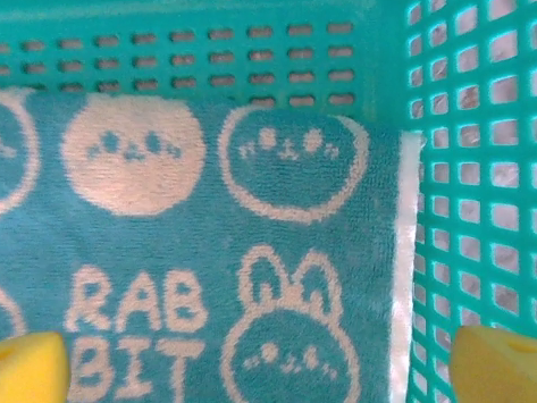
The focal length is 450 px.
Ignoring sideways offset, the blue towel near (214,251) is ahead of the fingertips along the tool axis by 63 mm.
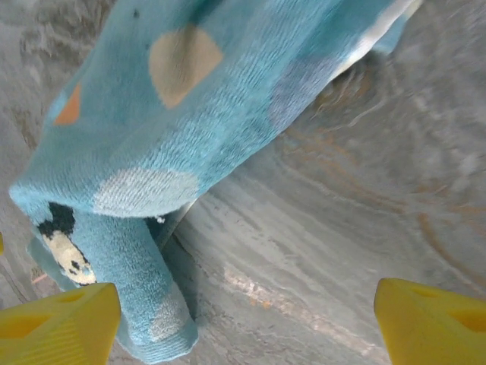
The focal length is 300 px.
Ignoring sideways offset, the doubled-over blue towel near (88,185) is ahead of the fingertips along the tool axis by 35 mm.
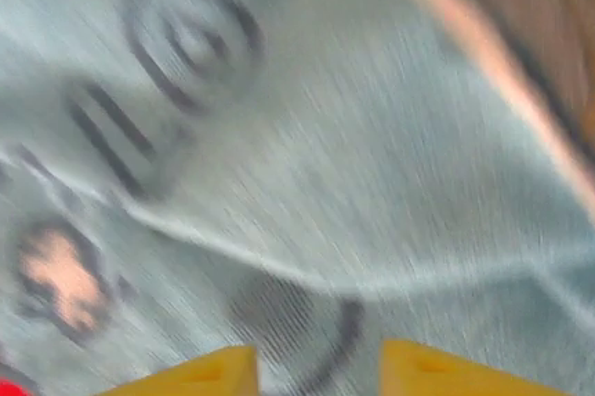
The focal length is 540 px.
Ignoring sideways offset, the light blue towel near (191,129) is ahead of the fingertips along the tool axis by 90 mm.
